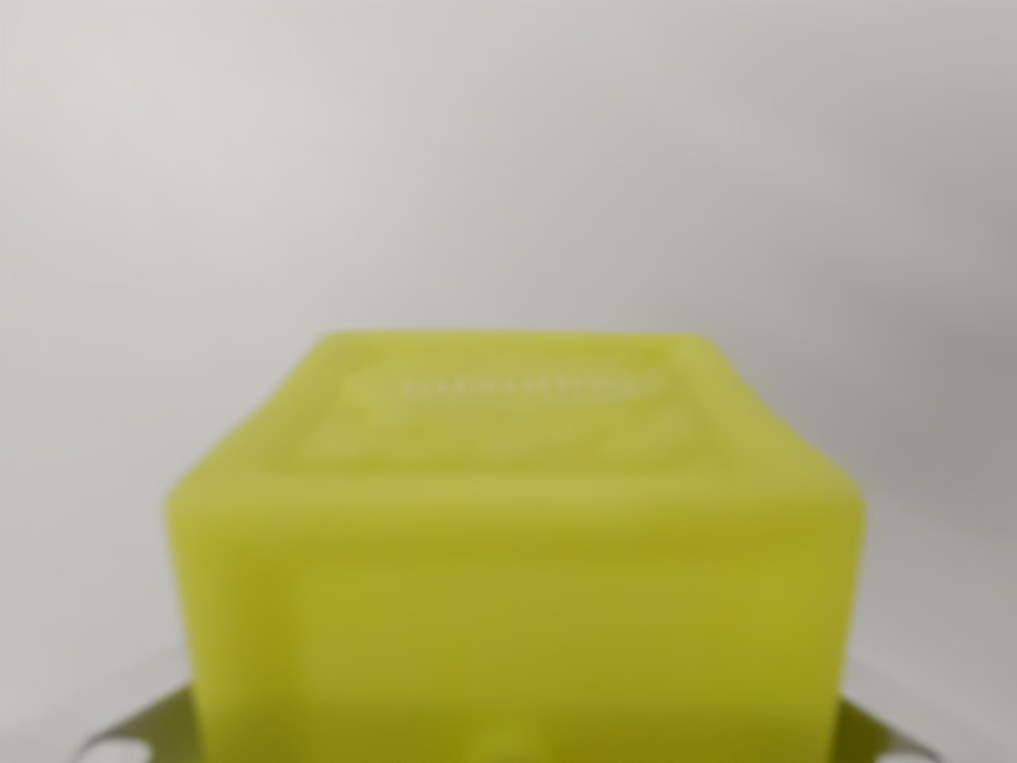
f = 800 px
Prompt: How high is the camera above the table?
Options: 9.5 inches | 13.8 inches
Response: 13.8 inches

